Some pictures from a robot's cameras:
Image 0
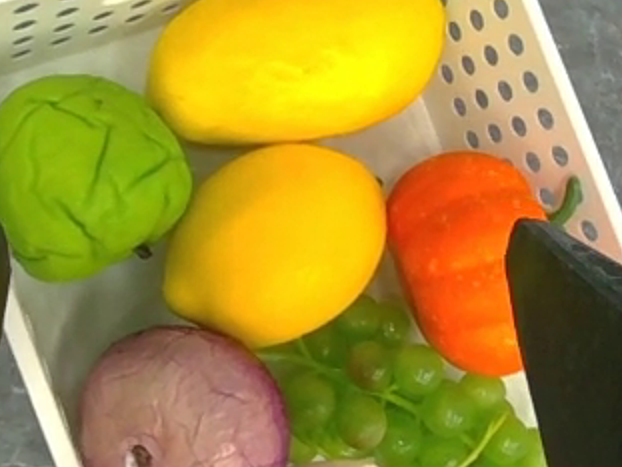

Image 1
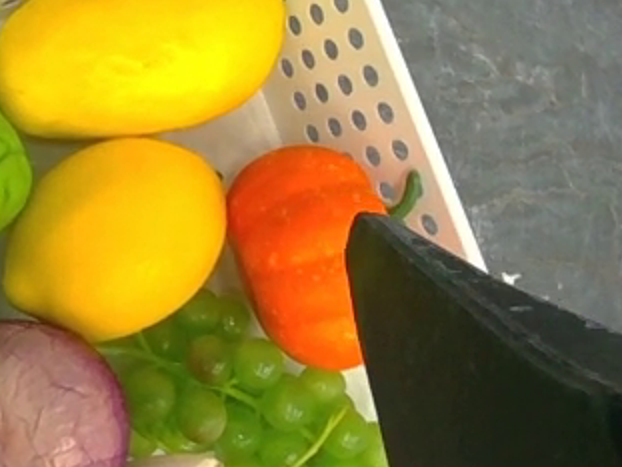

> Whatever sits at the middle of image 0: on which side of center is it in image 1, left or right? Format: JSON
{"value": "left"}
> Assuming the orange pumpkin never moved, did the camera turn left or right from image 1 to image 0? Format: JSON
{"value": "left"}
